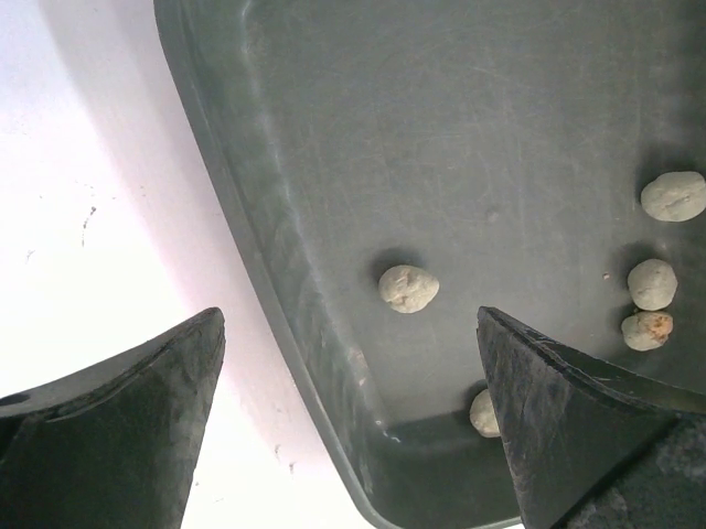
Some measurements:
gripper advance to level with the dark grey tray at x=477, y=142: 12.0 cm
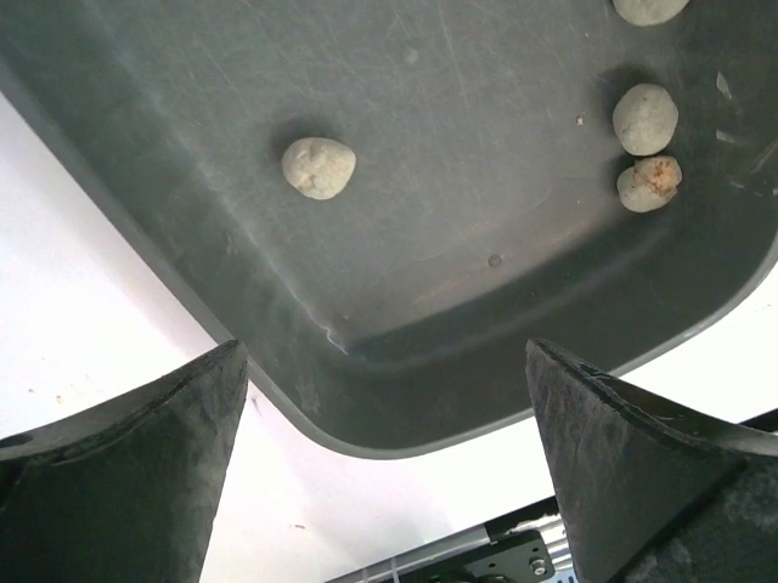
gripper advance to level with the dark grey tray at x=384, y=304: 8.9 cm
